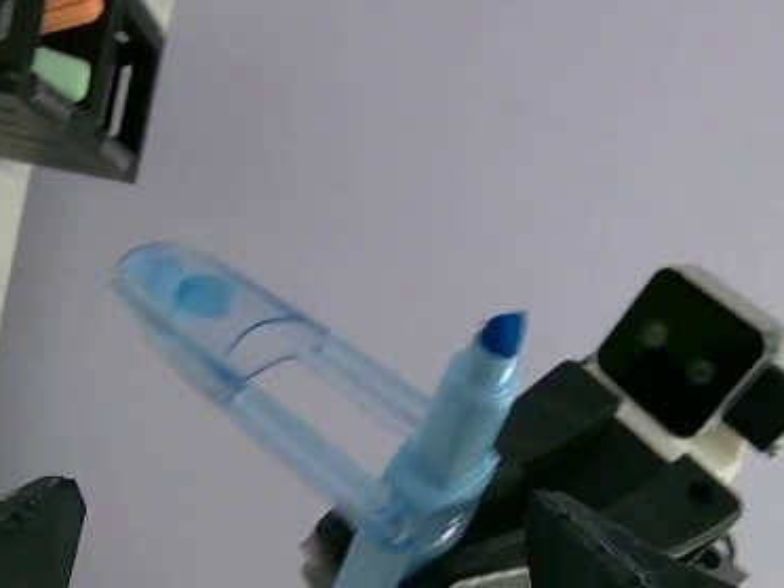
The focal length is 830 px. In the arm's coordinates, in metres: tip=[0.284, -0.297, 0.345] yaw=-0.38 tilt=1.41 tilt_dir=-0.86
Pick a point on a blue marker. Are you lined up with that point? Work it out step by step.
Blue marker: pixel (445, 464)
Spot straight below the gripper: (297, 502)
Error right in the image ≈ 0.007 m
Error up in the image ≈ 0.025 m
Image right, in the arm's axes = (cos(yaw), sin(yaw)) = (cos(-0.38), sin(-0.38)) = (0.929, -0.371)
Image up, in the arm's axes = (-sin(yaw), cos(yaw)) = (0.371, 0.929)
Move = error right × image right + error up × image up = 0.007 × (0.929, -0.371) + 0.025 × (0.371, 0.929) = (0.016, 0.021) m
Target = tip + move = (0.284, -0.297) + (0.016, 0.021) = (0.300, -0.276) m
Length of the move = √(0.016² + 0.021²) = 0.026 m
Lined up (within 0.02 m)? 0.026 ≥ 0.02, so no
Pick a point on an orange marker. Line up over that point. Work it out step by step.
Orange marker: pixel (74, 3)
Spot straight below the gripper: (297, 502)
Error right in the image ≈ 0.276 m (measured in the arm's xy plane; from this camera angle, the point appears left of the landing spot)
Error up in the image ≈ -0.256 m (measured in the arm's xy plane; from this camera angle, the point appears above the landing spot)
Image right, in the arm's axes = (cos(yaw), sin(yaw)) = (cos(-0.38), sin(-0.38)) = (0.929, -0.371)
Image up, in the arm's axes = (-sin(yaw), cos(yaw)) = (0.371, 0.929)
Move = error right × image right + error up × image up = 0.276 × (0.929, -0.371) + (-0.256) × (0.371, 0.929) = (0.161, -0.340) m
Target = tip + move = (0.284, -0.297) + (0.161, -0.340) = (0.445, -0.637) m
Length of the move = √(0.161² + (-0.340)²) = 0.376 m
Already lined up (within 0.02 m)? 0.376 ≥ 0.02, so no
